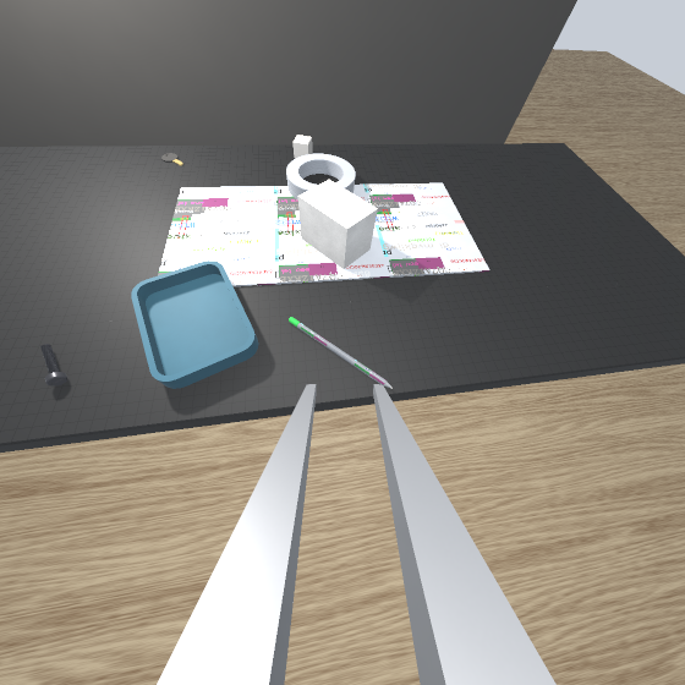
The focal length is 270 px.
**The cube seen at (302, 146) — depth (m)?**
0.497 metres.

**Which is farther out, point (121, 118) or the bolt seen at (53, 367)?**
Point (121, 118) is more distant.

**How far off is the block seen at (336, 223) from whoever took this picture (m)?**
It's 0.328 metres away.

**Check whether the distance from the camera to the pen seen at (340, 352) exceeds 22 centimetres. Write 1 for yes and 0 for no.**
1

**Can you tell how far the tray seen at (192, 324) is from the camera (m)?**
Roughly 0.317 metres.

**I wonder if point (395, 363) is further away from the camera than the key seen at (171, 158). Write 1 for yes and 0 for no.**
0

